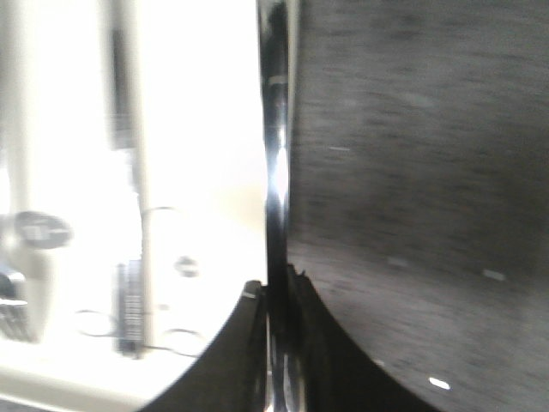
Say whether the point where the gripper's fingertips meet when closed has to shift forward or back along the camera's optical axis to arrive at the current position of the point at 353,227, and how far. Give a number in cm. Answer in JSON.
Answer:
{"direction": "forward", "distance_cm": 6.7}

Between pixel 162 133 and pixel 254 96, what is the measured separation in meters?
0.044

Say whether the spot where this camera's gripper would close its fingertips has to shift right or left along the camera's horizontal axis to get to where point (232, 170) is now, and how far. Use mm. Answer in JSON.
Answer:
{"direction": "left", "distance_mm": 20}

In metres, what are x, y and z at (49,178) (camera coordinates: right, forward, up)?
(-0.103, 0.197, 0.008)

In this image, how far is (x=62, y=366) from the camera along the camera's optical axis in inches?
8.37

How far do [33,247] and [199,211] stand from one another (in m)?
0.085

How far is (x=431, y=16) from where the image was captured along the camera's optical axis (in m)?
0.168

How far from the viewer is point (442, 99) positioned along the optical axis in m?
0.172

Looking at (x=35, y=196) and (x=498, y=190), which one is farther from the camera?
(x=35, y=196)

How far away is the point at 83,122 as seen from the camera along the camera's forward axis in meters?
0.191

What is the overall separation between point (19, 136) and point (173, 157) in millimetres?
74

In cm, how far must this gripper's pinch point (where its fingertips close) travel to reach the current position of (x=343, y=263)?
7.6

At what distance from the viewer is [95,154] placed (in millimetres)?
193

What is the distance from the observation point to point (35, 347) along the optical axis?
21.3cm

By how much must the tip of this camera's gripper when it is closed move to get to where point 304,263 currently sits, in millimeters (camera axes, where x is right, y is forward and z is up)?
(12, 73, 1)

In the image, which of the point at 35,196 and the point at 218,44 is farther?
the point at 35,196

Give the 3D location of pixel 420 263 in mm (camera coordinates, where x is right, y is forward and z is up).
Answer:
(64, 182, -29)

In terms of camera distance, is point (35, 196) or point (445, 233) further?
point (35, 196)

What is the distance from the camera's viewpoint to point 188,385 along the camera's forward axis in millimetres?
68

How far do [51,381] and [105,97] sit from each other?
143 mm

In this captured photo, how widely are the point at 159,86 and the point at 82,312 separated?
0.375ft

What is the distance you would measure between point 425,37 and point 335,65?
36mm

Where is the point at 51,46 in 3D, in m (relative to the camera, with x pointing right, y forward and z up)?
(-0.097, 0.188, 0.066)

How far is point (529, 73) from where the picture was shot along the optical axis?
16.6 cm

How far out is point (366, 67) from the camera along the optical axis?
6.83 inches
